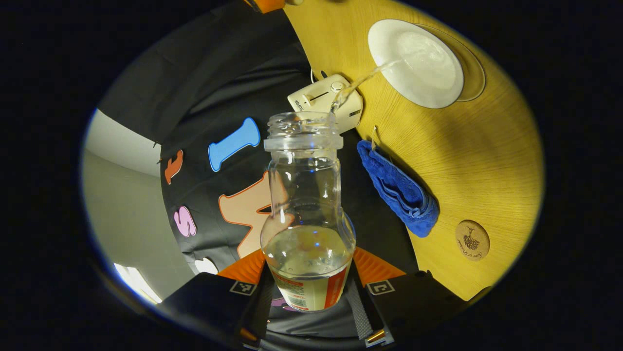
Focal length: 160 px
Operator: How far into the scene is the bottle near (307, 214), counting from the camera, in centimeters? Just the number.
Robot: 8.6
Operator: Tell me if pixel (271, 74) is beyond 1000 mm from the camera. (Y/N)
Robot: N
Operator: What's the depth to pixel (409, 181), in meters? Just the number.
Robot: 0.277
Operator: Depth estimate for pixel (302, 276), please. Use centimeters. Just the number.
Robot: 7.7
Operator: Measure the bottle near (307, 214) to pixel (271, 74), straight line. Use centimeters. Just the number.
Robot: 58.2
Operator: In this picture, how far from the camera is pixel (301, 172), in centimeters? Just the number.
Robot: 8.2
